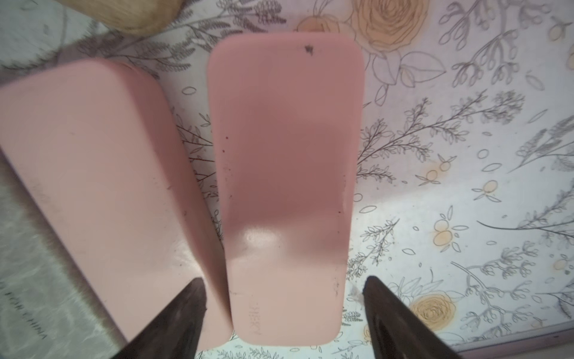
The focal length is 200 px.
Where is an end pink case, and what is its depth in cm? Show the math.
Pixel: (285, 155)
Opposite edges: (218, 189), (354, 189)
Size in pixels = 354 - 218 = 136 px
Real size ≈ 6.3 cm
Depth = focal length * real size / size in pixels = 200 * 6.3 / 136 = 9.3 cm
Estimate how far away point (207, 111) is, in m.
0.112
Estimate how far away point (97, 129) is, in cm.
8.9
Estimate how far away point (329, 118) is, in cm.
8.5
